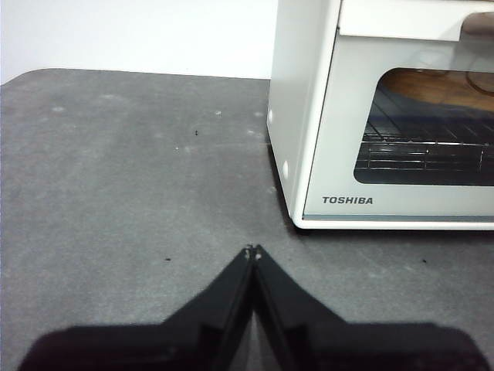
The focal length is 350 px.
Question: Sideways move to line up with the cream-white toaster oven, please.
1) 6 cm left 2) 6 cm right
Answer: 2

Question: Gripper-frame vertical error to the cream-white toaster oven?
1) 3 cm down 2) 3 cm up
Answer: 2

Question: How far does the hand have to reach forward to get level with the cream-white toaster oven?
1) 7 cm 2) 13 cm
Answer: 2

